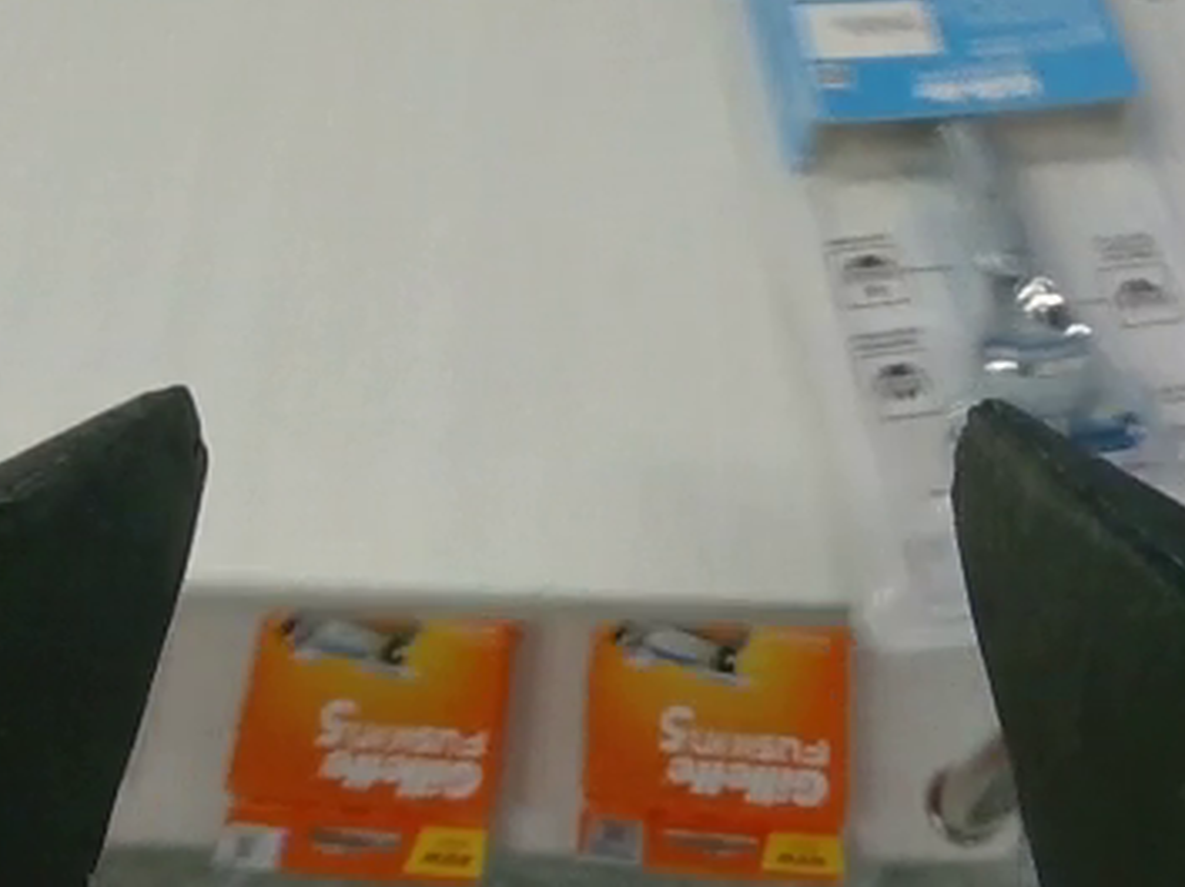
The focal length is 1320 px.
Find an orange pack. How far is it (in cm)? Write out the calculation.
Pixel: (718, 721)
Edge pixels: (588, 742), (845, 756)
Size in the image = sqrt((845 - 588)^2 + (756 - 742)^2) = 257 px
Real size: about 9.8 cm
Distance = focal length * real size / size in the image = 1320 * 9.8 / 257 = 50.3 cm
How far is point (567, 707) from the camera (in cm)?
51.9
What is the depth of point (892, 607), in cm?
26.4
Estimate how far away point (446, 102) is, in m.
0.333
